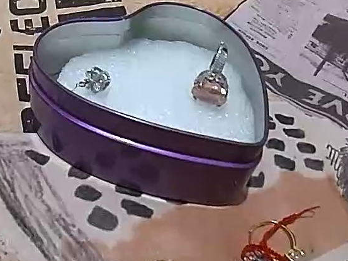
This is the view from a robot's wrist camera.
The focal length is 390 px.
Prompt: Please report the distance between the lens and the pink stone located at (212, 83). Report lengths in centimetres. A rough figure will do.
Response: ~16 centimetres

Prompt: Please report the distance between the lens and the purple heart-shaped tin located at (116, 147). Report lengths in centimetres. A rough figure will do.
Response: ~13 centimetres

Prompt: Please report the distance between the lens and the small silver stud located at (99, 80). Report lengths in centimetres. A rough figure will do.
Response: ~15 centimetres

